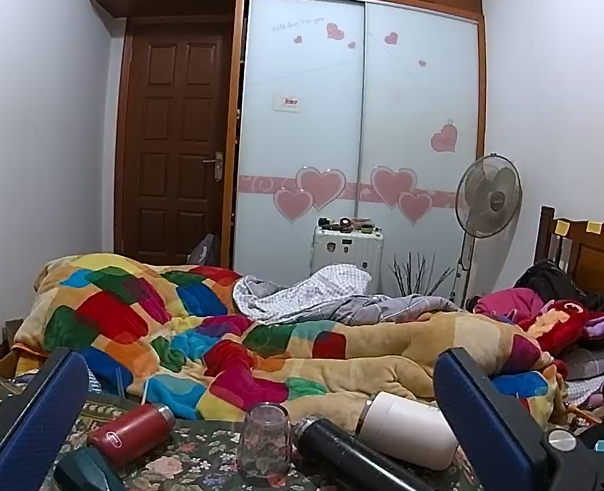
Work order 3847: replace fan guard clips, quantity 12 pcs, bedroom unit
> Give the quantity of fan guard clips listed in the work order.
12 pcs
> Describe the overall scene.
This is a bedroom with a colourful patchwork blanket spread over a bed and several drink containers lying or standing on a floral cloth in front. Behind the bed are a brown door, sliding wardrobe doors decorated with pink hearts, a pale suitcase and a standing fan. Two dark blue gripper jaws reach in from the sides.
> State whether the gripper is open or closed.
The gripper is open, with its two jaws spread wide apart.
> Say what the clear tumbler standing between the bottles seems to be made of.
It seems to be made of clear glass or transparent plastic.
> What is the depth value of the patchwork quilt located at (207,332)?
41.9 in
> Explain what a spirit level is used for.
A spirit level is used to check whether a surface is perfectly horizontal or vertical.
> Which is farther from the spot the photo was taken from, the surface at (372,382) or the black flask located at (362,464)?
the surface at (372,382)
